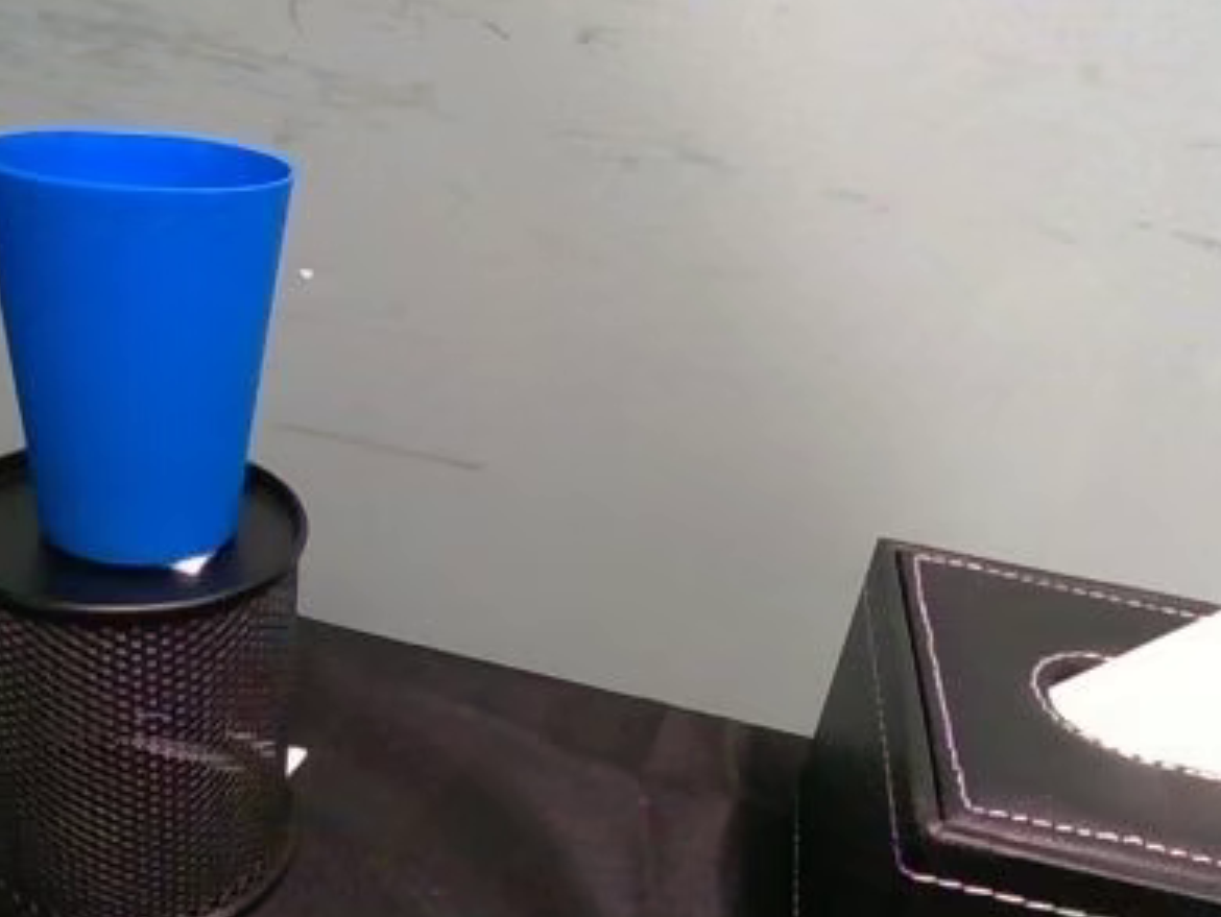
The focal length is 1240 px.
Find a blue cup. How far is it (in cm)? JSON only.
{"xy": [136, 242], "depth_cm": 22.4}
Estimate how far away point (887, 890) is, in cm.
23.1
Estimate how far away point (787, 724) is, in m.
0.711
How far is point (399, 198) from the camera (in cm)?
63.0
